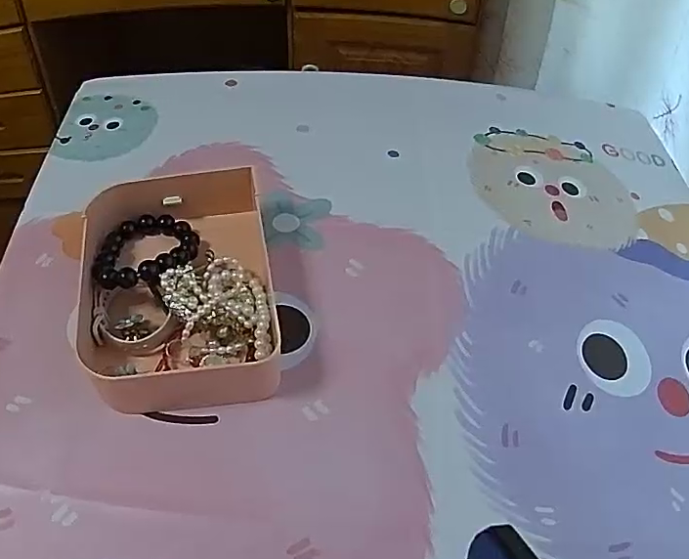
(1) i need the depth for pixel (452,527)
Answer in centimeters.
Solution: ~34.0 centimeters.
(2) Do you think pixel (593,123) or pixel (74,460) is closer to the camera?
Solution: Pixel (74,460).
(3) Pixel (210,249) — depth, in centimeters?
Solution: ~46.3 centimeters.
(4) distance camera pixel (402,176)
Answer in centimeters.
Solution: ~53.9 centimeters.
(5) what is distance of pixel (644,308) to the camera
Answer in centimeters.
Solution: ~46.7 centimeters.
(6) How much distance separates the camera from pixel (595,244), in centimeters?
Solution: ~50.8 centimeters.
